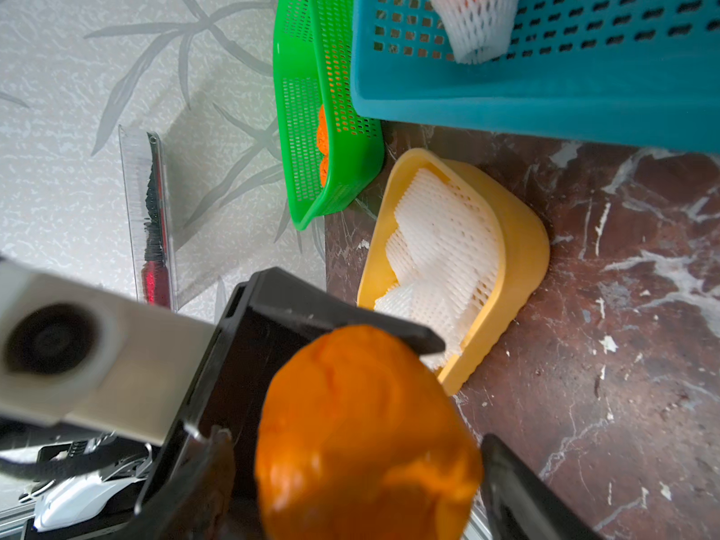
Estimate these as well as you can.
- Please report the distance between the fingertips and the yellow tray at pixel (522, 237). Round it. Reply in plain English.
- I'd put it at 17 cm.
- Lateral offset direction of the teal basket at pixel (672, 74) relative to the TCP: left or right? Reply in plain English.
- Should be right.
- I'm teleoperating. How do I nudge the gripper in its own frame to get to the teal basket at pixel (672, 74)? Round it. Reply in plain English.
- The gripper should go 17 cm right, 10 cm up and 13 cm forward.
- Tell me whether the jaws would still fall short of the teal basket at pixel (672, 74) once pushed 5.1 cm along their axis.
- Yes
